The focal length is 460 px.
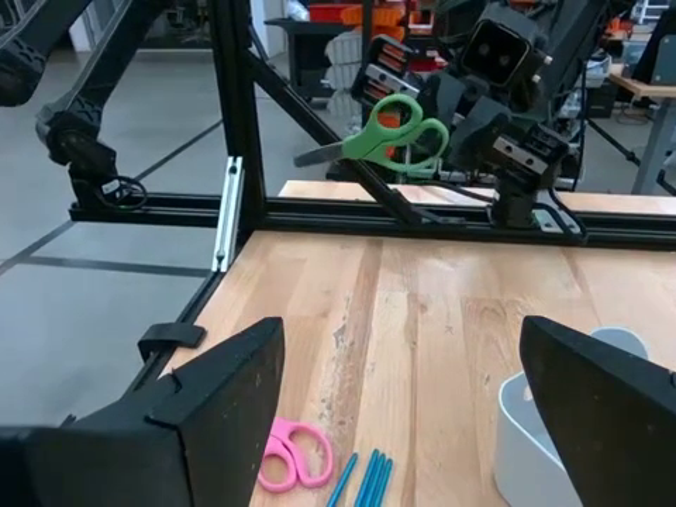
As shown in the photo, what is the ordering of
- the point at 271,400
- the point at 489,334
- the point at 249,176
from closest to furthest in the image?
the point at 271,400 < the point at 489,334 < the point at 249,176

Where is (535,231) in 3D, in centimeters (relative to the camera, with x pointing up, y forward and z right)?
(2.9, 58.8, 26.1)

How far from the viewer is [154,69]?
5.947 meters

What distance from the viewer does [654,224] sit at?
597 mm

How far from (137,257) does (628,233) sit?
222.0 cm

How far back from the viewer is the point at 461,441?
0.344m

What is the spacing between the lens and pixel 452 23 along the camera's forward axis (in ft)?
1.328

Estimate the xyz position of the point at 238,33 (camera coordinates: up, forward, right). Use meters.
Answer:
(0.249, 0.521, -0.112)

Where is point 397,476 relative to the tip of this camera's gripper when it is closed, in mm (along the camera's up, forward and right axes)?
(-140, 214, 28)

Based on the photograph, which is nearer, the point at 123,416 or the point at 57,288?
the point at 123,416

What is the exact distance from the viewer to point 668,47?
1.727 metres

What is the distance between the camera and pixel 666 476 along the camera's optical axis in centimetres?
6.0

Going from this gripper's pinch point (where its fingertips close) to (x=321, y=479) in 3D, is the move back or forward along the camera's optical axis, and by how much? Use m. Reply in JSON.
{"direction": "forward", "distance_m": 0.212}

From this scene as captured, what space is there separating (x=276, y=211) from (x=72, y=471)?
2.093 ft

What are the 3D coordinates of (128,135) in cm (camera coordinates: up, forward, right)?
(97.9, 386.9, -173.9)

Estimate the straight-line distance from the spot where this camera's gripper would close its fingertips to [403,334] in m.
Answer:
0.354

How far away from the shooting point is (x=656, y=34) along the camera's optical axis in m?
1.719

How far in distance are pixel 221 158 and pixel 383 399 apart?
3.207m

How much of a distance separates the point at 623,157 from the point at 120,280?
10.959 ft

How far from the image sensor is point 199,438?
0.211ft

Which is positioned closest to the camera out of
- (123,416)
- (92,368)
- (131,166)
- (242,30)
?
(123,416)

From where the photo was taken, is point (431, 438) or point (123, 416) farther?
point (431, 438)

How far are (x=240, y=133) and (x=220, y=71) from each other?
7.5 cm

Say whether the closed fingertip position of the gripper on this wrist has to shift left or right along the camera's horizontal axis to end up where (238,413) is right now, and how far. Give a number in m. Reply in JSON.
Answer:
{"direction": "left", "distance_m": 0.032}

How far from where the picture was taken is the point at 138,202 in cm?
69.8

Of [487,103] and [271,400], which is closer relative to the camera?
[271,400]

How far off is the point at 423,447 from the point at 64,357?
174.6cm
